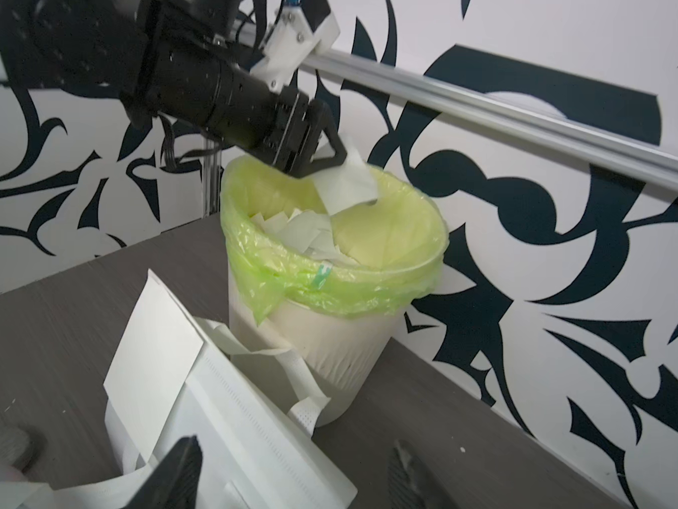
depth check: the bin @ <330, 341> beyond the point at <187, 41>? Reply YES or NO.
YES
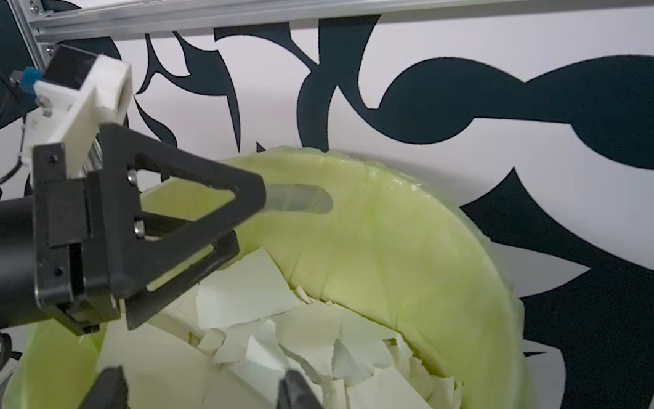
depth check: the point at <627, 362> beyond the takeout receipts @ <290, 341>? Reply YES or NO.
YES
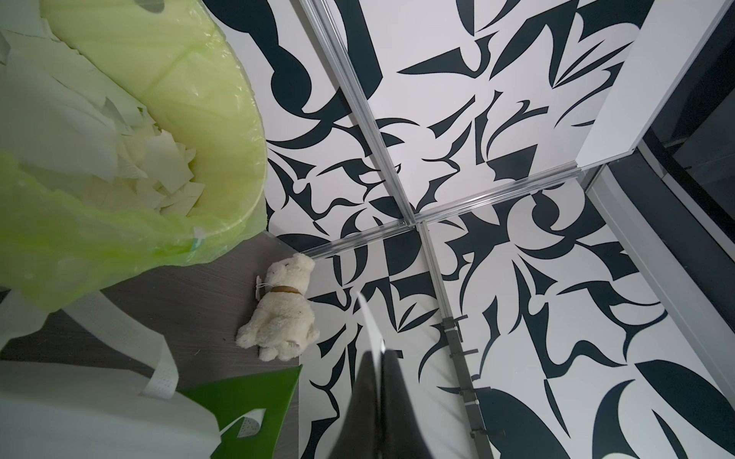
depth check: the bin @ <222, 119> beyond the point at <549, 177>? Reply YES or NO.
NO
